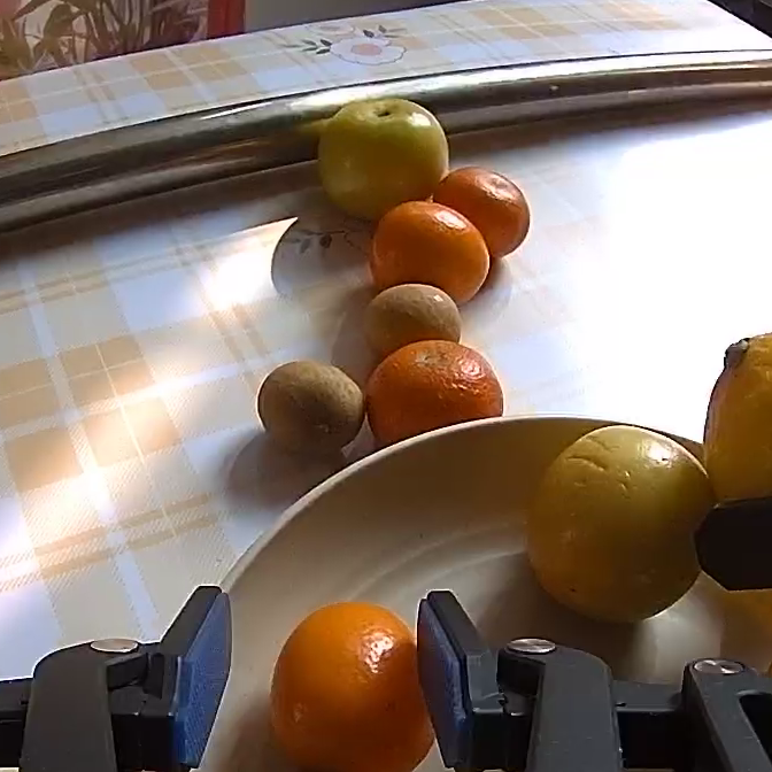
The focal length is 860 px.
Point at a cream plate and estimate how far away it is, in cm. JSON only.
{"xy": [404, 537], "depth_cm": 21.0}
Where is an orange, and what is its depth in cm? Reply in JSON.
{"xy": [353, 709], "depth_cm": 15.6}
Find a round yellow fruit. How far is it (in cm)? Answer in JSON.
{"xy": [617, 519], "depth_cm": 18.2}
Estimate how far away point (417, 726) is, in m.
0.158
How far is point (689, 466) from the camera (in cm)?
18.5
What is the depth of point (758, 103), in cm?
43.0
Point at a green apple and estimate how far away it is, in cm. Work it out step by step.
Pixel: (381, 157)
Endpoints: (320, 180), (441, 127)
Size in the image = sqrt((441 - 320)**2 + (180 - 127)**2) = 132 px
True size ~ 4.8 cm
Depth = focal length * true size / size in the image = 860 * 4.8 / 132 = 31.3 cm
